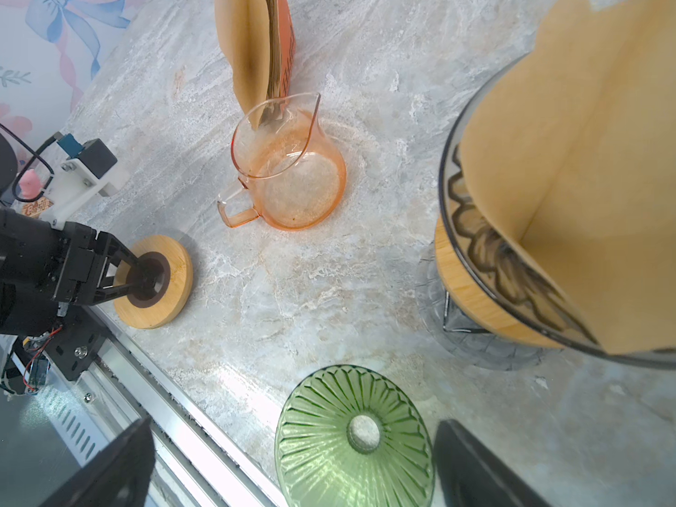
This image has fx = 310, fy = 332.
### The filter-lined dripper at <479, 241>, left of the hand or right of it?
Right, I think.

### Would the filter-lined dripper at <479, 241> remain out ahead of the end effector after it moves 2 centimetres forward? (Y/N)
Y.

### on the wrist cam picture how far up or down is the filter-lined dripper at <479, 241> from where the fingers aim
Shift 4.3 centimetres up to line up.

